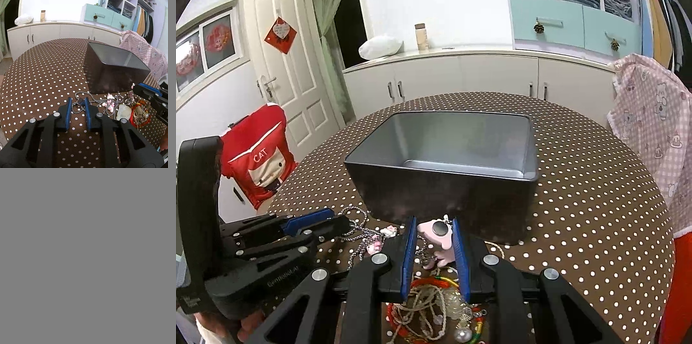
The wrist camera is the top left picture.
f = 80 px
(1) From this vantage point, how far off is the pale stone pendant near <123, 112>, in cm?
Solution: Its depth is about 12.1 centimetres.
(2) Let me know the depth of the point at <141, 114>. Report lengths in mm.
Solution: Roughly 130 millimetres from the viewpoint.
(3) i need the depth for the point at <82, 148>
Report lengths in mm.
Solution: Roughly 81 millimetres.
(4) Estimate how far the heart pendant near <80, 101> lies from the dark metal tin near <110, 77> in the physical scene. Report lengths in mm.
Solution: Best guess: 61 millimetres.
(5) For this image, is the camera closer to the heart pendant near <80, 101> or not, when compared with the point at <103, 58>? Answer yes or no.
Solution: yes
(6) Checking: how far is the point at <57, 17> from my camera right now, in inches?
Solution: It's 34.5 inches away.
